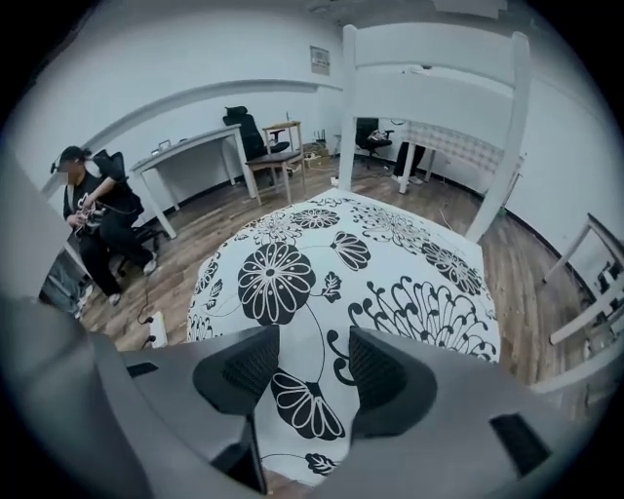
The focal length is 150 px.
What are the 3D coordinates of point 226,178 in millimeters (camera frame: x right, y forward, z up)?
(-1271, 1885, 1094)

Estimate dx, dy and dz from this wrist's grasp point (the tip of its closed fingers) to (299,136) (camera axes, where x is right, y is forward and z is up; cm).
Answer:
(-9.1, 94.8, 102.8)

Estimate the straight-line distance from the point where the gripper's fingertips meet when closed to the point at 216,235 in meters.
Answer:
1.220

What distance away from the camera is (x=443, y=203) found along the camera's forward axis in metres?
1.224

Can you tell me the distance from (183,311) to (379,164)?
3337 millimetres

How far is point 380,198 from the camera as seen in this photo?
4.225 feet

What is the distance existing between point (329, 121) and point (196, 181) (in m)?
2.665

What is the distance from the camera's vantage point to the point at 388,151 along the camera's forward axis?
235.0cm

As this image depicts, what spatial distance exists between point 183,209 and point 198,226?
82.7cm

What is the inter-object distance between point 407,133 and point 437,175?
4.860 feet

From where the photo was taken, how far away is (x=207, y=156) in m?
1.533

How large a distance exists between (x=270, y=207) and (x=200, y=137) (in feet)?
2.848

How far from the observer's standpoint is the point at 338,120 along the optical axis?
8.039ft

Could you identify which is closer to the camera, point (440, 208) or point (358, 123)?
point (440, 208)

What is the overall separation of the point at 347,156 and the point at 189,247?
1.273 metres

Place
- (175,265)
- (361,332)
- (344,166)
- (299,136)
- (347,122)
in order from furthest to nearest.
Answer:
(299,136), (175,265), (344,166), (347,122), (361,332)

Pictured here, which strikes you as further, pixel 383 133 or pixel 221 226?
pixel 383 133

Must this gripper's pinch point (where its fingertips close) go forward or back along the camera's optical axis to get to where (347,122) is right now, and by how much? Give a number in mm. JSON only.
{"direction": "forward", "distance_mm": 149}

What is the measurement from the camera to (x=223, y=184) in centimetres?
190.0

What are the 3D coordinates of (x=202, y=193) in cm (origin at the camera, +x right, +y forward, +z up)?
(-158.2, 175.1, 84.4)

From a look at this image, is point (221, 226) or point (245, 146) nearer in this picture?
point (221, 226)

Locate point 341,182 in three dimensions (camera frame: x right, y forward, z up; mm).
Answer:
(79, 357, 180)

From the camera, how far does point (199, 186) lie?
1684mm

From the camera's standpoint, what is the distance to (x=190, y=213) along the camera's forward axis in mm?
1423

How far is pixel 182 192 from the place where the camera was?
1.566 m

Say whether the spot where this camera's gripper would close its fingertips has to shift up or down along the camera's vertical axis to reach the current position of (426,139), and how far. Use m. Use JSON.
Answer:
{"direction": "up", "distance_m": 1.024}

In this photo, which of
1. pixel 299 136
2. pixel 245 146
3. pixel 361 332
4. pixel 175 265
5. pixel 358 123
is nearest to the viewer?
pixel 361 332
